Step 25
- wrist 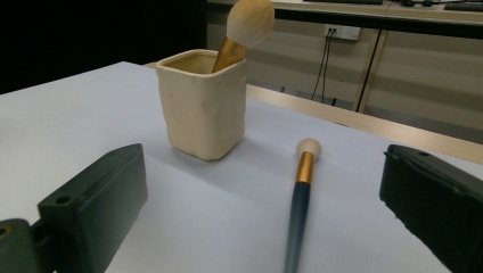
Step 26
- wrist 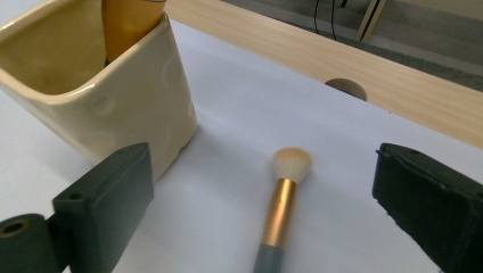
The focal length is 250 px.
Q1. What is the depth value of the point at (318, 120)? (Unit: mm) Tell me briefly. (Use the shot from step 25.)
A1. Looks like 381 millimetres.

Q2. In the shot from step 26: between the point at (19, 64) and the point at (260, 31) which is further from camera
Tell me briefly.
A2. Probably the point at (260, 31).

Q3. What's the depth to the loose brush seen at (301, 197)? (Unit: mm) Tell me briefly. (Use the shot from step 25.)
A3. 232 millimetres.

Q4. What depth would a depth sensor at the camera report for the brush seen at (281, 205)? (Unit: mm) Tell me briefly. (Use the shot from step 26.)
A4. Somewhere near 169 millimetres.

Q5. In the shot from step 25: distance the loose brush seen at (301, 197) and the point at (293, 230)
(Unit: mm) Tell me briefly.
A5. About 35 millimetres, straight-line.

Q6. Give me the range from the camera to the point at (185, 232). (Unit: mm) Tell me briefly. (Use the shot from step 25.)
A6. Maybe 215 millimetres.

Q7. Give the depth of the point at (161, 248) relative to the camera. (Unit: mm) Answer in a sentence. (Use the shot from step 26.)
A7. I'd say 173 millimetres.

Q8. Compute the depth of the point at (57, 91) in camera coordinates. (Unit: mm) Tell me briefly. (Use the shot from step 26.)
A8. Roughly 173 millimetres.

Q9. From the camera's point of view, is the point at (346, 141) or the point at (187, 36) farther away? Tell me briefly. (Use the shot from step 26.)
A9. Looks like the point at (187, 36).

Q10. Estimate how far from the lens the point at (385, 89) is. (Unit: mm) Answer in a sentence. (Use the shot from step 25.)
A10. Its depth is about 1322 millimetres.

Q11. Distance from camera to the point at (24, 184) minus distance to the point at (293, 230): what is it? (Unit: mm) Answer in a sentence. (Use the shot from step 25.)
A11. Depth difference is 54 millimetres.

